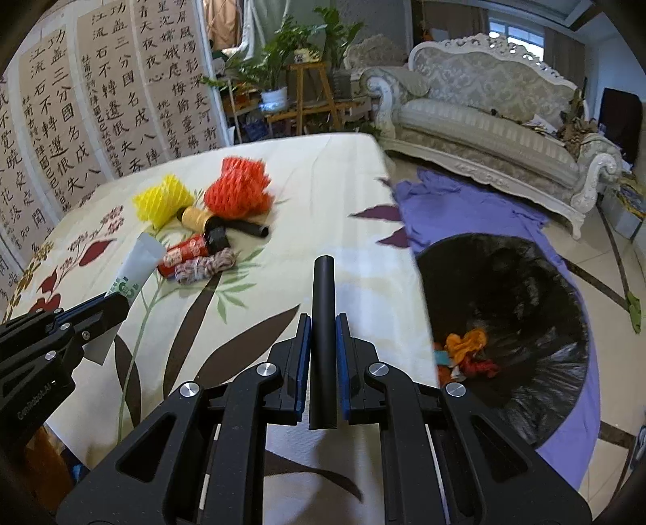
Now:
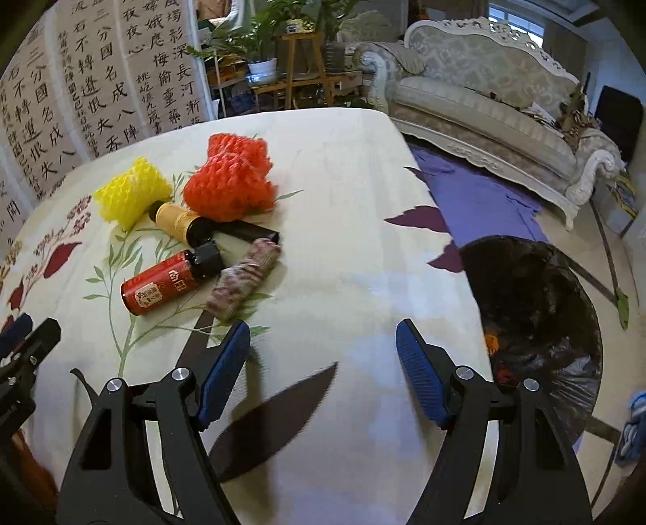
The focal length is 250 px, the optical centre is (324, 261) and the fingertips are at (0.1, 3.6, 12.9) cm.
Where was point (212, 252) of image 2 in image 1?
[220, 235]
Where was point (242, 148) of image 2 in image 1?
[245, 167]
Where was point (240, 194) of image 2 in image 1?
[243, 199]
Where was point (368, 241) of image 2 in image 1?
[333, 229]
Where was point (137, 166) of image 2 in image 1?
[167, 180]
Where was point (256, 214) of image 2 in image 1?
[256, 214]
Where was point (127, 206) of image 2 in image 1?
[159, 210]
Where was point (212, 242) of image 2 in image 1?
[221, 230]
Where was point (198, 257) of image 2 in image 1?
[211, 238]
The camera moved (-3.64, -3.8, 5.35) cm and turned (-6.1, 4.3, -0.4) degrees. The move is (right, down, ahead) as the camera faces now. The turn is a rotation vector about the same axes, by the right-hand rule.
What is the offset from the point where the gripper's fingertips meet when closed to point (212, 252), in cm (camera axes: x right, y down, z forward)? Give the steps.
In image 1: (220, 235)
Lens distortion: small
Without the rotation = (220, 235) rotated by (6.1, -4.3, 0.4) degrees = (195, 205)
Disparity in y = 205 - 252 = -47 px
Pixels from centre = 205 - 261 = -56 px
Depth = (focal length · move down - pixels from centre · move ahead) / disparity = (250 · (-3.8) - (-56) · 5.35) / (-47) = (-950 - (-299.6)) / (-47) = -650.4 / (-47) = 13.8 cm
Right of the camera ≈ -6.7 cm
Down from the camera ≈ -0.5 cm
Offset = (right, down, depth) - fingertips = (-6.7, -0.5, 13.8) - (0.1, 3.6, 12.9) = (-6.8, -4.1, 0.9) cm
Between the fingers? no
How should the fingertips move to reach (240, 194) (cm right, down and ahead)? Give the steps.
In image 1: (243, 199)
Lens distortion: too large to triangulate
Estimated depth ≈ 14.6 cm
Right of the camera ≈ -5.2 cm
Down from the camera ≈ -4.1 cm
Offset = (right, down, depth) - fingertips = (-5.2, -4.1, 14.6) - (0.1, 3.6, 12.9) = (-5.3, -7.7, 1.7) cm
Between the fingers? no
